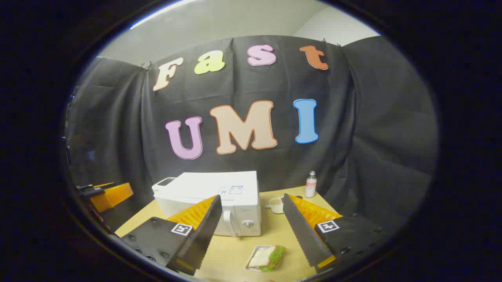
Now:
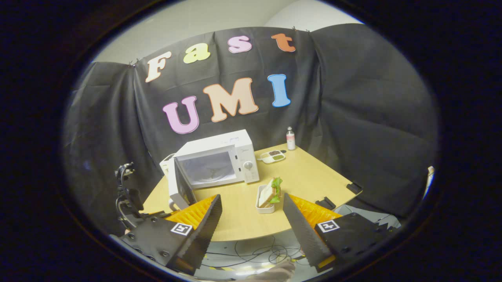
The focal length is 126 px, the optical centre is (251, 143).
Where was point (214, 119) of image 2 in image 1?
[220, 150]
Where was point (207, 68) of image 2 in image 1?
[219, 82]
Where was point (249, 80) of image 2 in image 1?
[270, 104]
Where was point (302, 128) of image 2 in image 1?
[326, 170]
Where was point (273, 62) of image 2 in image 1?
[302, 82]
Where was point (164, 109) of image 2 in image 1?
[166, 126]
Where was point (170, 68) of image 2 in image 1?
[179, 77]
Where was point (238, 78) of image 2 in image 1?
[255, 101]
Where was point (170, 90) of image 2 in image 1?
[175, 104]
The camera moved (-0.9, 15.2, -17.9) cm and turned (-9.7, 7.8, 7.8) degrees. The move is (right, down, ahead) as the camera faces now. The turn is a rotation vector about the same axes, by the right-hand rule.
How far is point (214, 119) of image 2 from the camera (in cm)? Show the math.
Match in image 1: (220, 150)
Lens distortion: too large to triangulate
Estimated depth ≈ 87.3 cm
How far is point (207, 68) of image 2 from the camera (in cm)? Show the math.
Match in image 1: (219, 82)
Lens distortion: too large to triangulate
Estimated depth ≈ 72.3 cm
